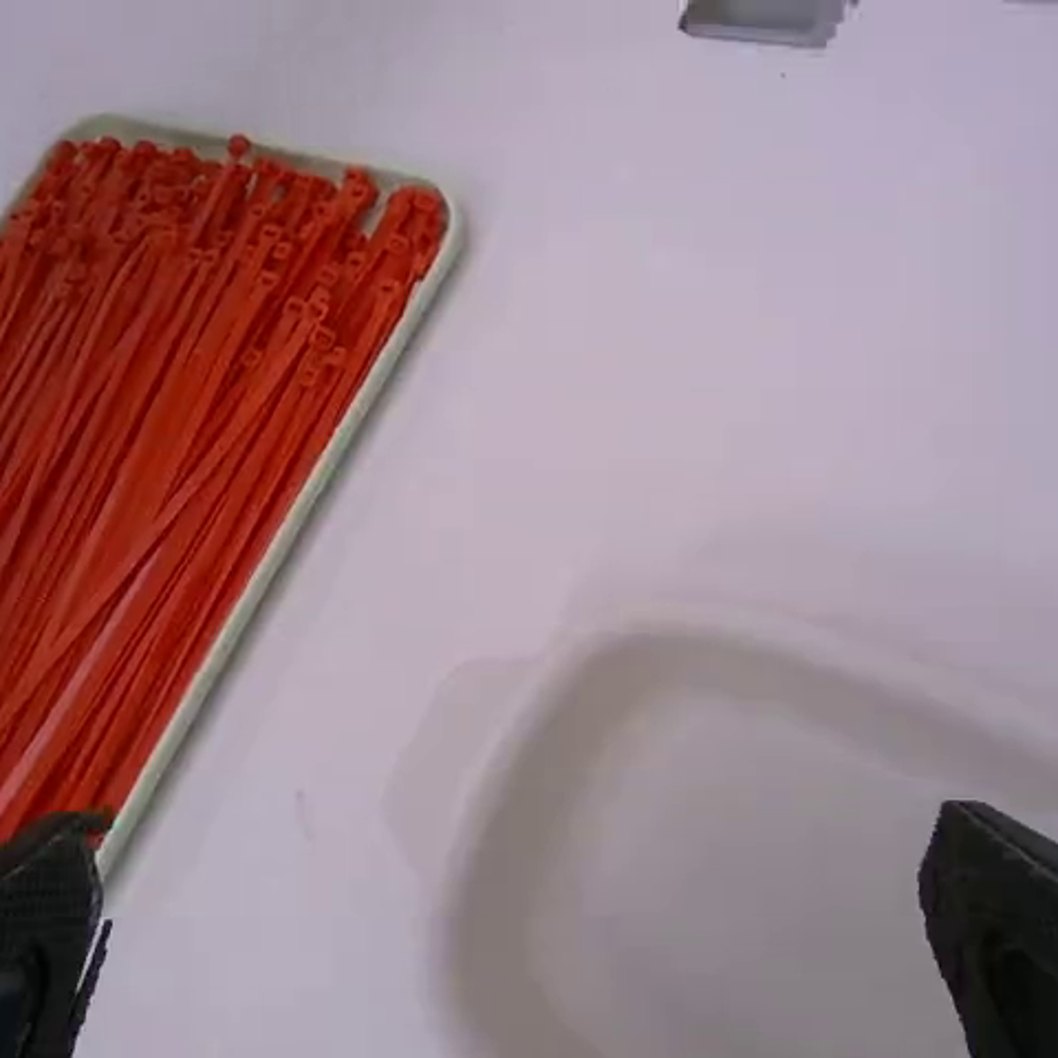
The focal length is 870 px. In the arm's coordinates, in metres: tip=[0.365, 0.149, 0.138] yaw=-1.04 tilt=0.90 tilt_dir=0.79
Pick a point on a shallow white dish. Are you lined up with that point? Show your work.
Shallow white dish: pixel (752, 838)
Going straight down, the gripper lands at: (702, 888)
Gap right in the image: about 0.015 m
Gap up in the image: about 0.012 m
Image right, in the arm's axes = (cos(yaw), sin(yaw)) = (cos(-1.04), sin(-1.04)) = (0.506, -0.862)
Image up, in the arm's axes = (-sin(yaw), cos(yaw)) = (0.862, 0.506)
Move = gap right * image right + gap up * image up = 0.015 * (0.506, -0.862) + 0.012 * (0.862, 0.506) = (0.018, -0.007) m
New position = tip + move = (0.365, 0.149) + (0.018, -0.007) = (0.383, 0.142) m
Length of the move = sqrt(0.018^2 + (-0.007)^2) = 0.019 m
Lined up (within 0.02 m)? 0.019 < 0.02, so yes
